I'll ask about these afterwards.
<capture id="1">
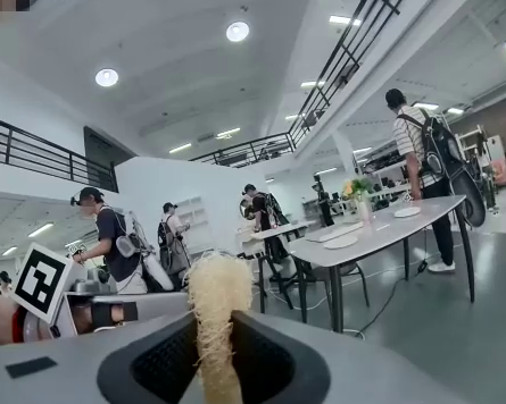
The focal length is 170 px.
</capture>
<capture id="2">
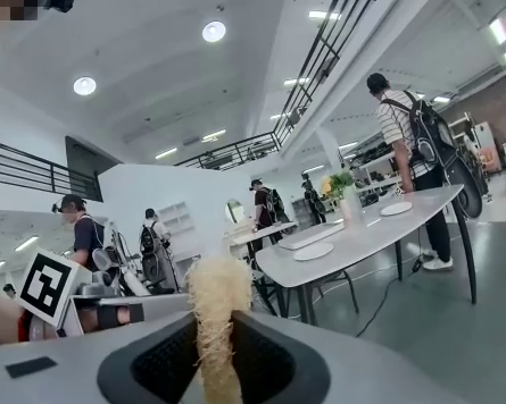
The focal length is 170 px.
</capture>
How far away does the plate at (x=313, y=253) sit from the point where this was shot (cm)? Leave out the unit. 62
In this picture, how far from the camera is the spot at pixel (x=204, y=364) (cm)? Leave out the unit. 7
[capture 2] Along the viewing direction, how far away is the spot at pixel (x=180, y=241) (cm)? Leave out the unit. 363
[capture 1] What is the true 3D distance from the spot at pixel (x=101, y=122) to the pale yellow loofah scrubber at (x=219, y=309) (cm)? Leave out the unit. 622
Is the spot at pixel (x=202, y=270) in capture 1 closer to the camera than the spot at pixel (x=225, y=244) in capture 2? yes
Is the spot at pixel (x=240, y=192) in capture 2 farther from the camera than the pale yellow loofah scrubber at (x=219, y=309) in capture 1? yes
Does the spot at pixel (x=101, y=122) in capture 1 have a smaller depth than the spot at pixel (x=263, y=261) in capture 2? no
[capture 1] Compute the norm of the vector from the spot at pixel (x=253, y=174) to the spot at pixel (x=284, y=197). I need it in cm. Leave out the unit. 211
